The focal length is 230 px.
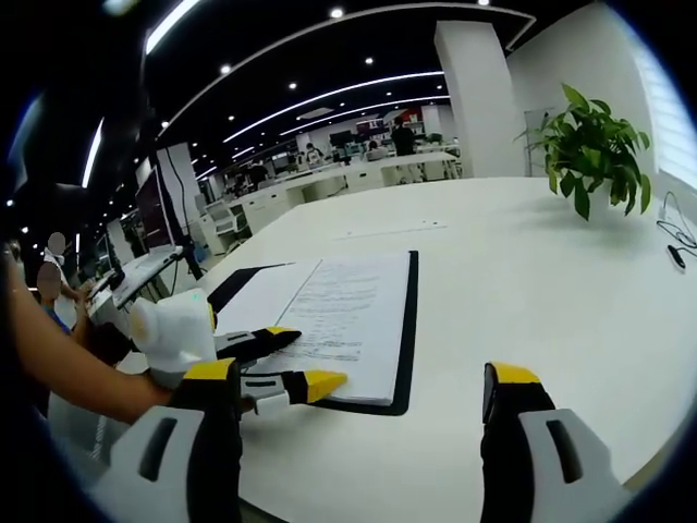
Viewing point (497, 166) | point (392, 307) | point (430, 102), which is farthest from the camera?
point (430, 102)

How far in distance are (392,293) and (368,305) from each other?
4.0cm

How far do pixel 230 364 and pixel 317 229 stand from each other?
66.3cm

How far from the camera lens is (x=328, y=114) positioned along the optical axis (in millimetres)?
5330

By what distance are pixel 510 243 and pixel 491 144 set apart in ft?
8.170

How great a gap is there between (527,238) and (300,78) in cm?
496.0

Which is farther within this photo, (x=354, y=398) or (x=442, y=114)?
(x=442, y=114)

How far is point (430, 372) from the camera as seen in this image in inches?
8.24

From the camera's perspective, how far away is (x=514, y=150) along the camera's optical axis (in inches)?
79.49

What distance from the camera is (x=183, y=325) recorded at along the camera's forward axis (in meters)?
0.129

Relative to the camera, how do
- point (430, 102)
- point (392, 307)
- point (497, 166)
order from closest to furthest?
point (392, 307) → point (497, 166) → point (430, 102)

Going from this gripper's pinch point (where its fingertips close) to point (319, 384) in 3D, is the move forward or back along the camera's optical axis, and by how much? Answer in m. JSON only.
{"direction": "forward", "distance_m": 0.064}

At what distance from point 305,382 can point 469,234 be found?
1.415 feet

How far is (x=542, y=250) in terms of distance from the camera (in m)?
0.331

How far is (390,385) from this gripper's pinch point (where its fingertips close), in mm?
94

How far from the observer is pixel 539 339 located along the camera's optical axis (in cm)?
19.1

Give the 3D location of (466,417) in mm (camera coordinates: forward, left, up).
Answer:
(154, -96, -133)

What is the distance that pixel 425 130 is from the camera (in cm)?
552.9

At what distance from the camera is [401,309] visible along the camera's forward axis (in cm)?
29.3

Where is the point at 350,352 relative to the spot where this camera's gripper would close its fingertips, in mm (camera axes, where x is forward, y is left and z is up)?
(121, 12, -34)

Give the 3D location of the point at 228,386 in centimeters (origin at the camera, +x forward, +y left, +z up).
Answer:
(7.3, 5.2, -4.8)

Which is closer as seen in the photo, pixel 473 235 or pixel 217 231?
pixel 473 235

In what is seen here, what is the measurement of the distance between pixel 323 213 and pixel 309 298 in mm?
604

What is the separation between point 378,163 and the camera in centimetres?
253.1

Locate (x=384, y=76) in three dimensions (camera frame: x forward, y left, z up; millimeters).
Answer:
(3681, -589, 4097)

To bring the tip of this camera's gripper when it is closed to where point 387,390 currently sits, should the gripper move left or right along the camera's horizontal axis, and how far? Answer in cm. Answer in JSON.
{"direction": "right", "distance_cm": 2.4}

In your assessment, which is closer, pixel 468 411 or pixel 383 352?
pixel 468 411
